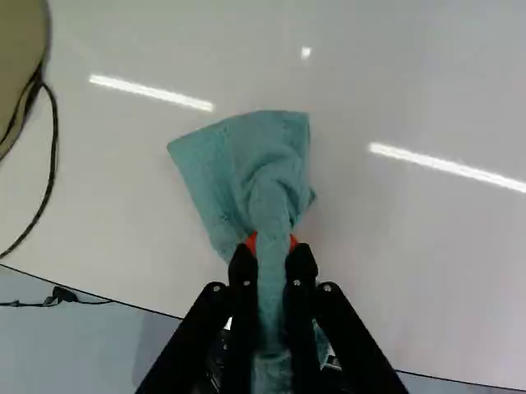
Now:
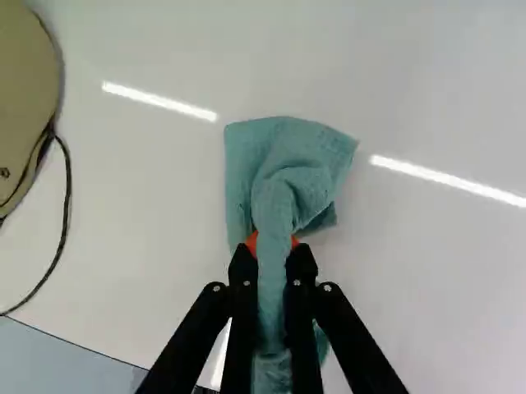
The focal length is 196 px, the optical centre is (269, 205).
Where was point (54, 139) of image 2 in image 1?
[41, 87]
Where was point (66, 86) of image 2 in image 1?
[53, 36]
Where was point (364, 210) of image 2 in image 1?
[351, 143]
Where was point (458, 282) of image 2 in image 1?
[446, 213]
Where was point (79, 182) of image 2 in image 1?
[65, 126]
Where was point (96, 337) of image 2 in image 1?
[85, 278]
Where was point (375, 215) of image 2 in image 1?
[361, 148]
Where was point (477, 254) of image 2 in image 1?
[466, 185]
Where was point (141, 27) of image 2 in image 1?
out of view
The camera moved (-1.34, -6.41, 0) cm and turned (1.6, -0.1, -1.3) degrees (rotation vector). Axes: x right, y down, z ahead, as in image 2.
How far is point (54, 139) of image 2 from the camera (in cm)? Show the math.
In image 1: (41, 87)
Lens distortion: too large to triangulate
Depth: about 22.9 cm
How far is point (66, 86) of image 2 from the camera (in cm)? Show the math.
In image 1: (53, 36)
Lens distortion: too large to triangulate
Depth: about 23.2 cm
